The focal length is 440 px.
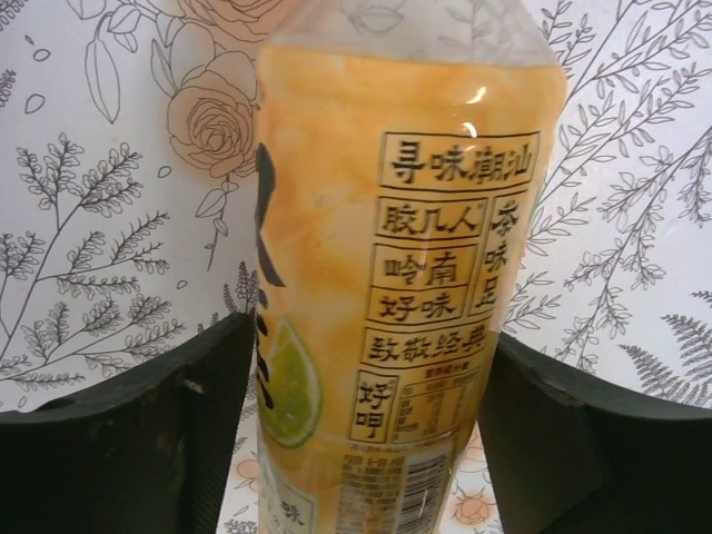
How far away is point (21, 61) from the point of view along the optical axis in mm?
113

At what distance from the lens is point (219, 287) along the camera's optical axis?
0.479 ft

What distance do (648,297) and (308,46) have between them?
15.0 cm

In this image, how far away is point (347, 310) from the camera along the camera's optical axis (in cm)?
7.9

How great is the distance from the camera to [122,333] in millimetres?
152

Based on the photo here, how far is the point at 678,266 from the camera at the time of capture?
15.0 centimetres

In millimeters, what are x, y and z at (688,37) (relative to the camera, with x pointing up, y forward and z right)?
(63, 118, 92)

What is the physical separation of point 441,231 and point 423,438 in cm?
4.7

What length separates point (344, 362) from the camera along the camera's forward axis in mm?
82

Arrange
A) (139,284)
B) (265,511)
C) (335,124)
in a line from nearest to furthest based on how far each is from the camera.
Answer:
(335,124) < (265,511) < (139,284)

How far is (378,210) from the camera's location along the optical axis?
72 mm

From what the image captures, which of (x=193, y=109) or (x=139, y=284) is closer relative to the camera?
(x=193, y=109)

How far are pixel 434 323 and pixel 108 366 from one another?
0.435ft

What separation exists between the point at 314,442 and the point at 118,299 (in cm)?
9.2

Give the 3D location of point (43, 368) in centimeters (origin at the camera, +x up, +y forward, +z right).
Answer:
(-3.7, 15.7, -11.2)

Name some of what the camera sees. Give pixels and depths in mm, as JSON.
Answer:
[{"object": "yellow-amber bottle", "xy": [412, 279], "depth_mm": 76}]

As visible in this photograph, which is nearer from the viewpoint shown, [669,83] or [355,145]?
[355,145]

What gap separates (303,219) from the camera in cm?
7.5
